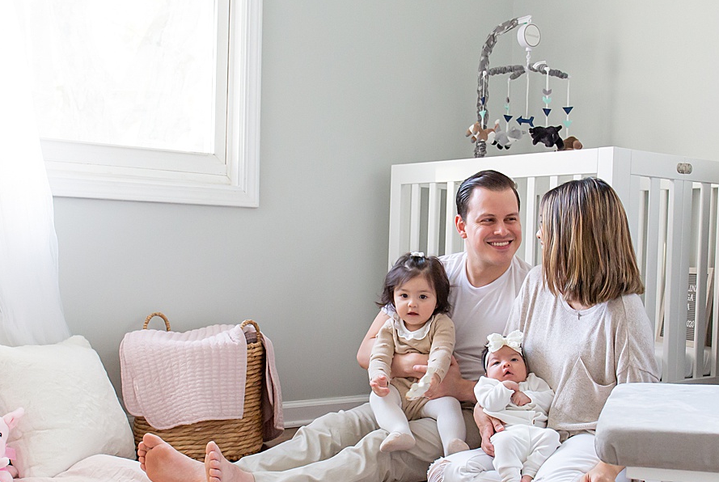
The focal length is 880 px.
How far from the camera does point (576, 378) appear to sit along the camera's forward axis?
194cm

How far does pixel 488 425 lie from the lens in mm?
1978

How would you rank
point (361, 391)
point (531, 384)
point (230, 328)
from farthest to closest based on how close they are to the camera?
point (361, 391) → point (230, 328) → point (531, 384)

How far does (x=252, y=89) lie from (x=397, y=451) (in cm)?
129

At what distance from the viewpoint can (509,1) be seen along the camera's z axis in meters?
3.54

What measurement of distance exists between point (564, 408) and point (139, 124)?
157 centimetres

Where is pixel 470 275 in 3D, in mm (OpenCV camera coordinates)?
(300, 94, 2348)

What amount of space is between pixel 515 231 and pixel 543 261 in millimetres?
243

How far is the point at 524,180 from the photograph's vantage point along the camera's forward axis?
271 cm

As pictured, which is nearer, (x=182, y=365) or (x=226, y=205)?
(x=182, y=365)

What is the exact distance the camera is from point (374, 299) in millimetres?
3128

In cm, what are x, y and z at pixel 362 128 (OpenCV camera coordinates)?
(2, -39, 311)

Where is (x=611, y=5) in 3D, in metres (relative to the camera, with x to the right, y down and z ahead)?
(0.90, -0.84, 3.15)

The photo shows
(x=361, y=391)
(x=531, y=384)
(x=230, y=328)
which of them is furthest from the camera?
(x=361, y=391)

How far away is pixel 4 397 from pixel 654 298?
1662 mm

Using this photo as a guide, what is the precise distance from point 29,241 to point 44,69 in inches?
23.5

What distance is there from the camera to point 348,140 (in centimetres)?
308

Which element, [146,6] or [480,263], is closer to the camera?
[480,263]

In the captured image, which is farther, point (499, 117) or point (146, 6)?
point (499, 117)

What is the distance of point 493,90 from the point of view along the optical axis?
3.40 meters

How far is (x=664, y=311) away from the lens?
2.44 m

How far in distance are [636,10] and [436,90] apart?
0.76 metres

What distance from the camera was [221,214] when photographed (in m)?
2.79
